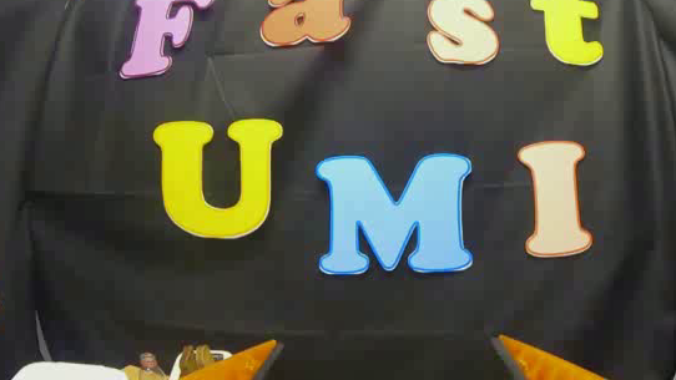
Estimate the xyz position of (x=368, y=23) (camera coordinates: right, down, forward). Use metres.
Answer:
(0.070, -0.498, 0.978)

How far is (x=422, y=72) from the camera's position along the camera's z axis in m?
0.943

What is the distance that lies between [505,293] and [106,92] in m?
1.201

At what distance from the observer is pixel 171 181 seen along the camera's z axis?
958 mm

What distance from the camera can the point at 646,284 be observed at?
744 mm

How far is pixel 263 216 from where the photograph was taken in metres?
0.935

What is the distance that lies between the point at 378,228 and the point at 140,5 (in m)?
1.016

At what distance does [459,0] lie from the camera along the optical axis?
0.963 m

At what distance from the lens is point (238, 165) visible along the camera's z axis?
0.953 m

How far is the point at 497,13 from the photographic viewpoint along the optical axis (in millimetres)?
953

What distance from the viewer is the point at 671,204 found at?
744 millimetres

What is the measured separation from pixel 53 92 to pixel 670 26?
1.828 meters

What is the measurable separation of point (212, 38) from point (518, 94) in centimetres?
82.8

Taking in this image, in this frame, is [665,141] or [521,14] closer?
[665,141]

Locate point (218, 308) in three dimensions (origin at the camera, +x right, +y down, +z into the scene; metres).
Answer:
(-0.302, 0.332, 0.937)

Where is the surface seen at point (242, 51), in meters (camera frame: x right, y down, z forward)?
(-0.261, -0.410, 0.992)

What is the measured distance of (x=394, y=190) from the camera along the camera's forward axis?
915mm

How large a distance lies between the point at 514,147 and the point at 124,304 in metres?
1.108

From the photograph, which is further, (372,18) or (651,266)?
(372,18)

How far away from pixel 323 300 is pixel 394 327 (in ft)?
0.591
